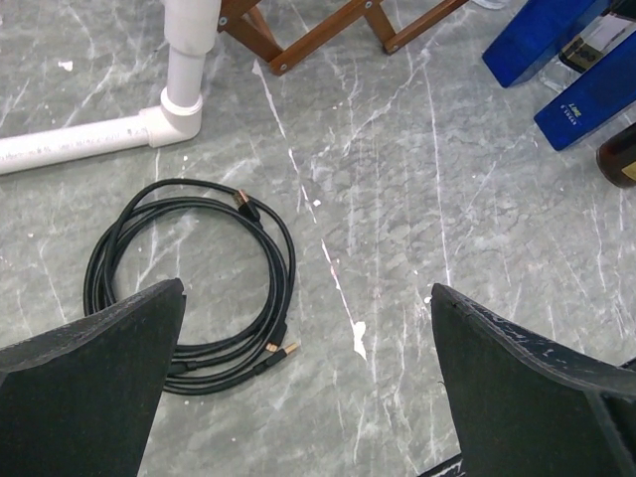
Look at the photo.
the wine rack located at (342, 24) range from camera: 0.432 meters
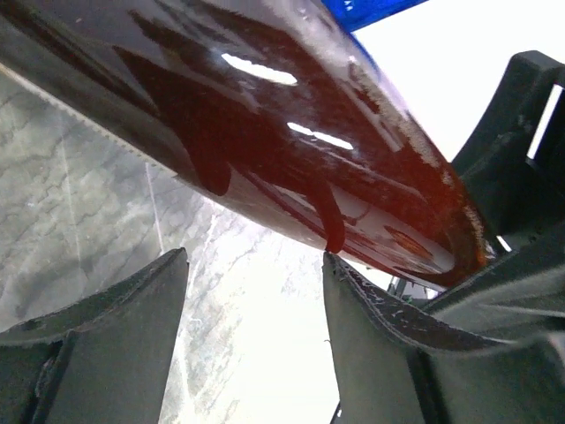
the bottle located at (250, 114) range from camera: 0.106 meters
